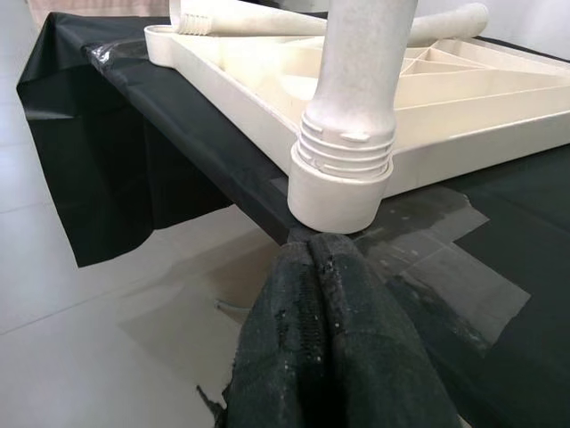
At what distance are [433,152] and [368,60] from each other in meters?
0.10

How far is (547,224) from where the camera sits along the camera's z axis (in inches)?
9.37

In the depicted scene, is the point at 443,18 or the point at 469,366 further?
the point at 443,18

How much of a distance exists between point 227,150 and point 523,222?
0.678ft

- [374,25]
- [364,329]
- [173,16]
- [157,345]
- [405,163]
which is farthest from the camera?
[157,345]

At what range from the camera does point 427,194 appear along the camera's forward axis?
0.25 meters

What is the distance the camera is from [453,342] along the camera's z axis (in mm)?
159

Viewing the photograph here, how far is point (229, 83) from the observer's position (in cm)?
28.0

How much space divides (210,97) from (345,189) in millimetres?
196

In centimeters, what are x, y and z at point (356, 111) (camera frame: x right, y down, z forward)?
(3.1, -4.7, 16.5)

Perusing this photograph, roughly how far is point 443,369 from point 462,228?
10.1cm

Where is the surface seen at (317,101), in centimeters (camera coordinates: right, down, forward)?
(1.4, -5.4, 17.4)

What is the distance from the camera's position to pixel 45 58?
1.931 ft

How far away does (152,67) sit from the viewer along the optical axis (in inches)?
15.81

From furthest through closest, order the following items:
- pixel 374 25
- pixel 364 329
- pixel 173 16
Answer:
pixel 173 16 > pixel 374 25 > pixel 364 329

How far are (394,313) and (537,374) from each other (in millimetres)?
130

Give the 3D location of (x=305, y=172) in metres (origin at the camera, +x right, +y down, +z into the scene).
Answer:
(0.008, -0.021, 0.184)

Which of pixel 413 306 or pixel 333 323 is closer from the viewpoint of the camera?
pixel 333 323

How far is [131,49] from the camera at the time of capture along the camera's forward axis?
436 mm

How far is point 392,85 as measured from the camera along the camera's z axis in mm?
163

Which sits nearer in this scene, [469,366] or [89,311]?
[469,366]

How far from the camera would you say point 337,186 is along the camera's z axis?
0.18m

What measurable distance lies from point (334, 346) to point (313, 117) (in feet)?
0.44
